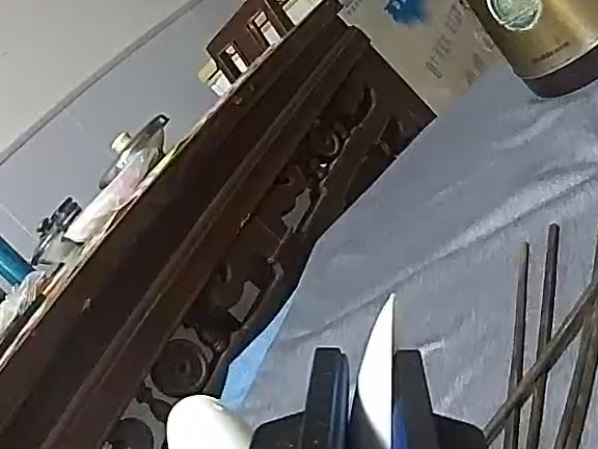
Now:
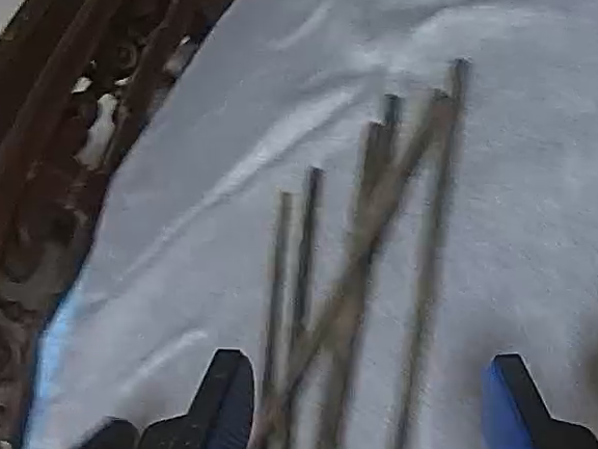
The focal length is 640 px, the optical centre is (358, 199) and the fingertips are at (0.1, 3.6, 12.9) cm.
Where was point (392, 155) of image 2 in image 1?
out of view
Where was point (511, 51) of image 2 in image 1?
out of view
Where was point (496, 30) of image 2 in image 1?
out of view
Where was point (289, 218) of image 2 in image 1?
[530, 260]
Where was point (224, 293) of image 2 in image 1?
[466, 315]
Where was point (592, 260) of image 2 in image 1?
out of view
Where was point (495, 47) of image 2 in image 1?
out of view
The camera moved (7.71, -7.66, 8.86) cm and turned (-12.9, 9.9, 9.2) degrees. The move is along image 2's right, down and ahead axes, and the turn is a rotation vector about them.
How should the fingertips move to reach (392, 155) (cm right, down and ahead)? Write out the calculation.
Same point in image 1: out of view, so can't triangulate
Estimated depth ≈ 29.4 cm
Right of the camera = (x - centre x) * depth / focal length = (392 - 358) * 29.4 / 640 = 1.6 cm
Down from the camera = (y - centre y) * depth / focal length = (155 - 199) * 29.4 / 640 = -2.0 cm
From the fingertips = (right, down, depth) - fingertips = (1.6, -2.0, 29.4) - (0.1, 3.6, 12.9) = (1.5, -5.6, 16.5) cm
Between the fingers? no
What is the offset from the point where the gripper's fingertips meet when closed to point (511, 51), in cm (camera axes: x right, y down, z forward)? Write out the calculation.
Same point in image 1: out of view, so can't triangulate
Estimated depth ≈ 26.5 cm
Right of the camera ≈ 6.6 cm
Down from the camera ≈ -6.4 cm
From the fingertips = (right, down, depth) - fingertips = (6.6, -6.4, 26.5) - (0.1, 3.6, 12.9) = (6.5, -10.0, 13.6) cm
Between the fingers? no
